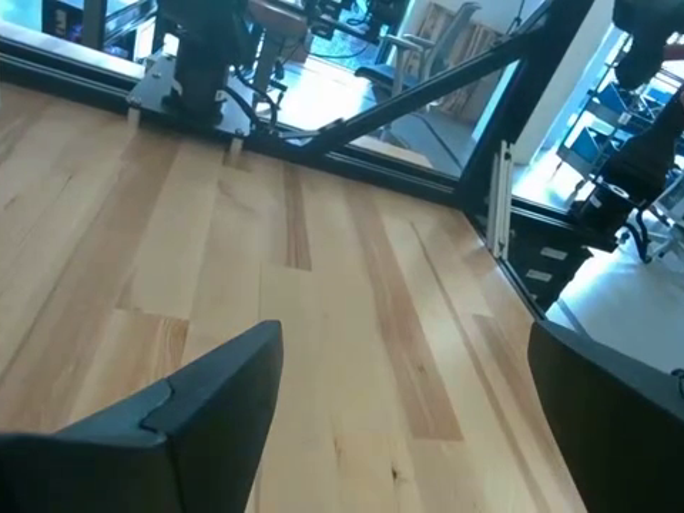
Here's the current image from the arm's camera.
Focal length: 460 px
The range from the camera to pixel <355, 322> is 35.1cm.
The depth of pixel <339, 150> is 59.4cm.
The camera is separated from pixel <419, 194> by 60.4cm.
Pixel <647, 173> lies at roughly 61.6cm from the camera.
